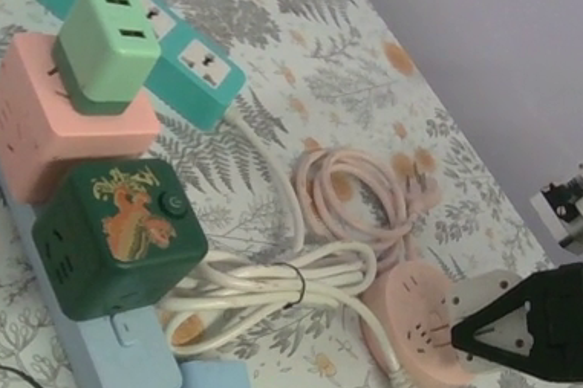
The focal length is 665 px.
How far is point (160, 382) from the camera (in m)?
0.331
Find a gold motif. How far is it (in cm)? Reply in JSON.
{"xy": [118, 234], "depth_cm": 28.6}
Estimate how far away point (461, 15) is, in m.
0.755
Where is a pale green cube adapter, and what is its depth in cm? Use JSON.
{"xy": [113, 45], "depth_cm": 27.5}
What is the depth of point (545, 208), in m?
0.417
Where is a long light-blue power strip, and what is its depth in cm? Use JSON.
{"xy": [121, 360], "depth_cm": 32.4}
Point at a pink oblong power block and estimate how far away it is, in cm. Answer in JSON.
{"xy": [41, 113], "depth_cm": 29.4}
